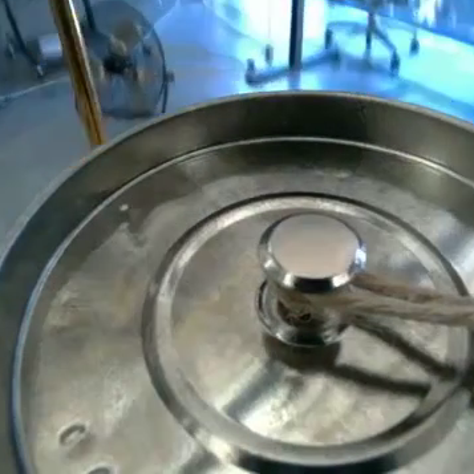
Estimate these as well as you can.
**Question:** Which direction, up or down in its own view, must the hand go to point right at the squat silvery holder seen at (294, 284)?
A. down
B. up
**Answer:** B

